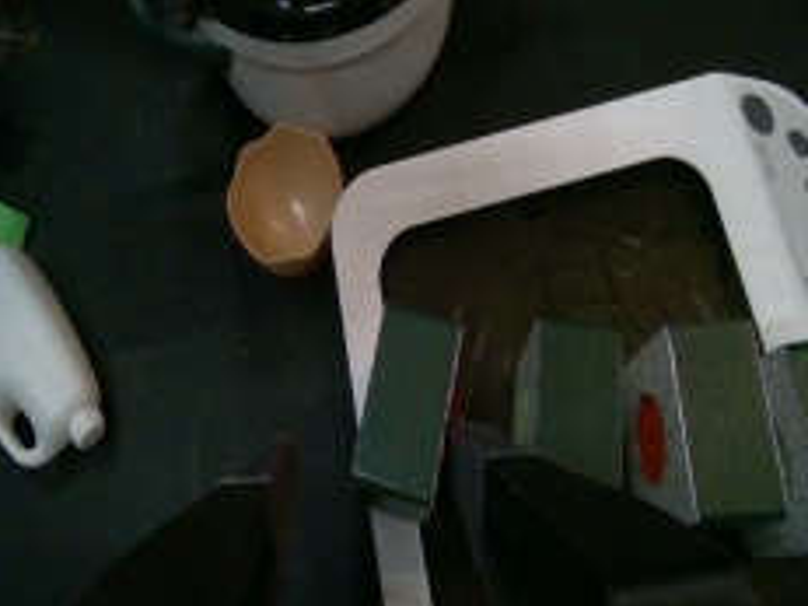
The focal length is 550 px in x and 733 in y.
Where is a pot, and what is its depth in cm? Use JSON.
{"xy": [330, 40], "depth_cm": 17.9}
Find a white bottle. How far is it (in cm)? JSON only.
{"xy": [5, 338], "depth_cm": 19.7}
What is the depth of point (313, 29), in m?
0.177
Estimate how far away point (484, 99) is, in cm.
22.6
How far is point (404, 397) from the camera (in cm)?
13.7
